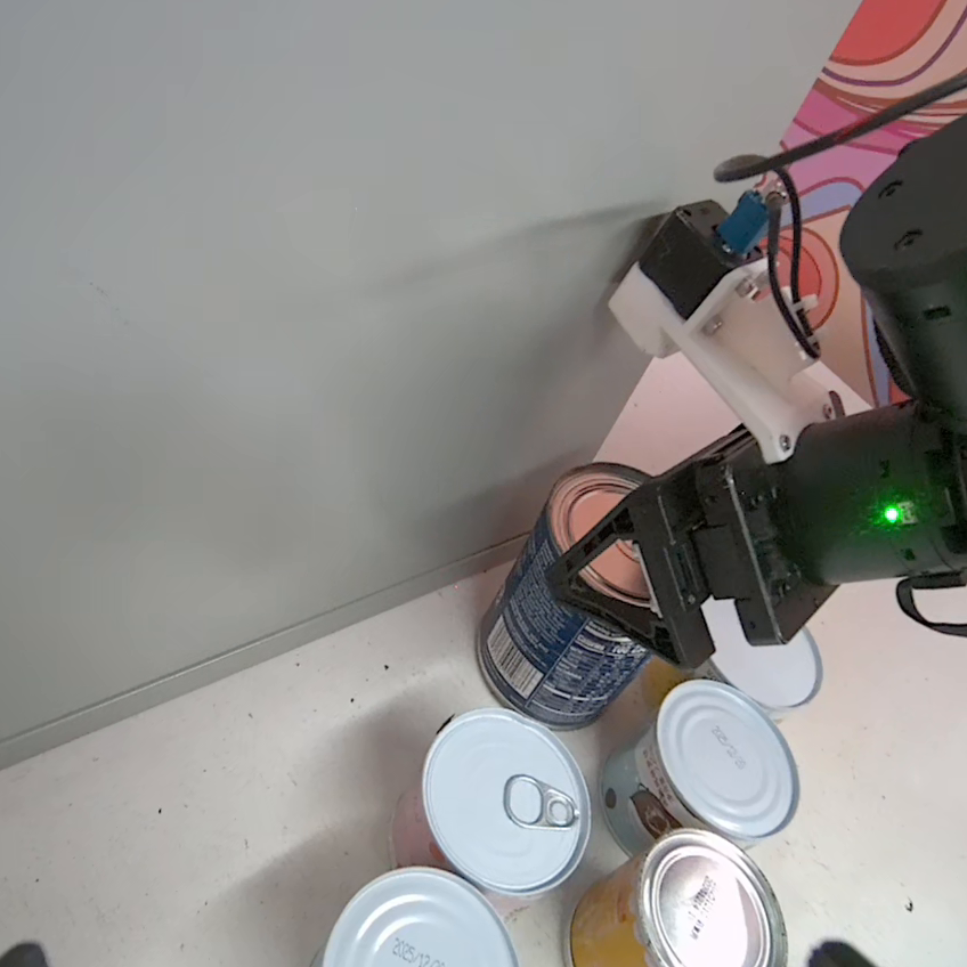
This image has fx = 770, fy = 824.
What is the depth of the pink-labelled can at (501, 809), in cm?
31.5
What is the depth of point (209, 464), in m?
0.262
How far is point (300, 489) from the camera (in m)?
0.303
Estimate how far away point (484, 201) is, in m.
0.239
